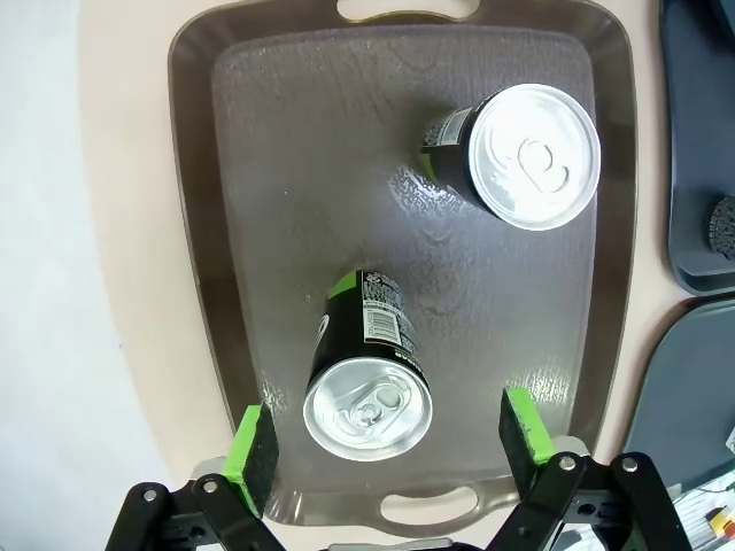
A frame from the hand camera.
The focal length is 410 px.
What's the distance from my viewpoint to the spot at pixel (x=624, y=374)?
Answer: ~31.2 cm.
Give the depth of the spot at pixel (x=148, y=64) relative to the camera.
Answer: ~20.8 cm.
Need the camera-distance difference: the spot at pixel (x=721, y=379) minus the spot at pixel (x=570, y=473).
Answer: ~24.0 cm.
What distance is the spot at pixel (x=388, y=409) from the camera at?
Answer: ~16.4 cm.
